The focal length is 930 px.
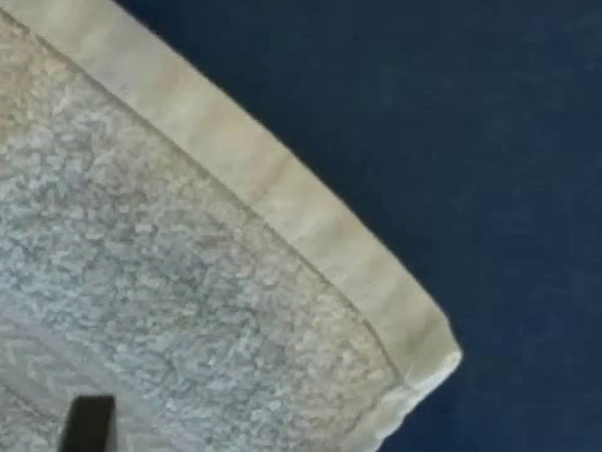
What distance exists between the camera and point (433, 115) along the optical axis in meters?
0.207

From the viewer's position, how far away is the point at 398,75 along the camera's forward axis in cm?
20.4

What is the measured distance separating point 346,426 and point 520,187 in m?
0.066

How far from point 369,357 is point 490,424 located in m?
0.034

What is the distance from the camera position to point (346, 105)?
0.670 feet

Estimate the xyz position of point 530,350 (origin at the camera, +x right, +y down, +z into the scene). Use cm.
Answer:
(5.2, 2.9, 21.7)

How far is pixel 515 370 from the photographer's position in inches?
8.56

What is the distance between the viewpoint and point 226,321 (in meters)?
0.205

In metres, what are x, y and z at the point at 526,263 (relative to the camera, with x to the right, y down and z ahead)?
(0.050, 0.009, 0.214)

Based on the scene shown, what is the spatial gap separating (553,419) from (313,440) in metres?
0.056

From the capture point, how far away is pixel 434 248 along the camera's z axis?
0.211 metres

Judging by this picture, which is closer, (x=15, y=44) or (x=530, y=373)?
(x=15, y=44)

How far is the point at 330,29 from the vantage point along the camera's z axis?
0.660 ft

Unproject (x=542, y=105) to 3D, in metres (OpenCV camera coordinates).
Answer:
(0.051, -0.025, 0.209)

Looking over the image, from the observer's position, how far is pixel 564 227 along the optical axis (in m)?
0.214

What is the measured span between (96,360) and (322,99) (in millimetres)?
76

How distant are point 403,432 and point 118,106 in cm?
9.9

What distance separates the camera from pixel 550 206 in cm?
21.3

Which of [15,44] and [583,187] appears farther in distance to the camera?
[583,187]
